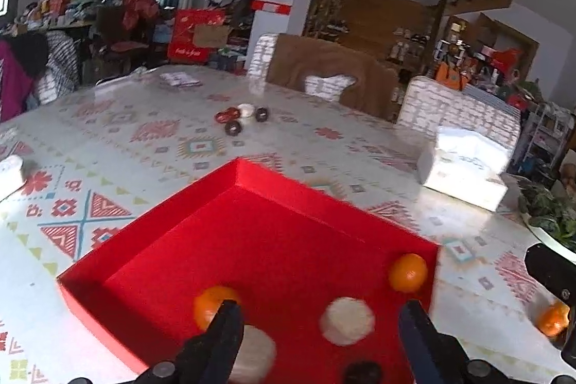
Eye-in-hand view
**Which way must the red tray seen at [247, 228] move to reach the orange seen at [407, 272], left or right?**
right

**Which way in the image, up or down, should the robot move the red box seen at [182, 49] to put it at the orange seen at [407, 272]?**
down

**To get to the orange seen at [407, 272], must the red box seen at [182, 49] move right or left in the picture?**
right

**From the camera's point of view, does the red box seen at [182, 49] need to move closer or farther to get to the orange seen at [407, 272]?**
closer

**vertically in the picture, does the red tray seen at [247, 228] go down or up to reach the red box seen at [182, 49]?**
up

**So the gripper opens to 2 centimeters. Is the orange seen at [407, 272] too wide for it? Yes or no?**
yes

